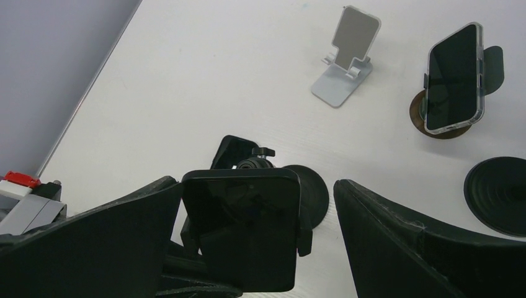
- Which side edge of the frame is the black round disc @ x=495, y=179 farthest from: left or right?
- Left
- For the black round disc to be kept by the crop, which half of the frame should be trimmed off, right or left?
- Left
- Swinging the camera right or left would put the silver folding stand @ x=349, y=69 closer to the centre of view. Which is it?
- Right
- If someone blew on the silver folding stand @ x=349, y=69 from the side facing away from the middle of the photo, which way would it drift in the image, left or right?
- Left
- If the black phone stand @ x=494, y=60 were pushed sideways toward the image's middle, would it go right or left?
- Left
